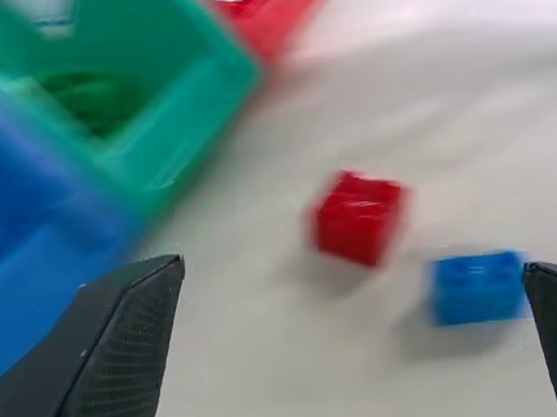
Operator: Not the length, the width: how wide is the red block seen at (357, 222)? Roughly is fine. Spell it out.
Robot: Three centimetres
Operator: Which is closer to where the photo was taken from, the small blue block seen at (476, 288) or the green block seen at (140, 134)?
Robot: The small blue block
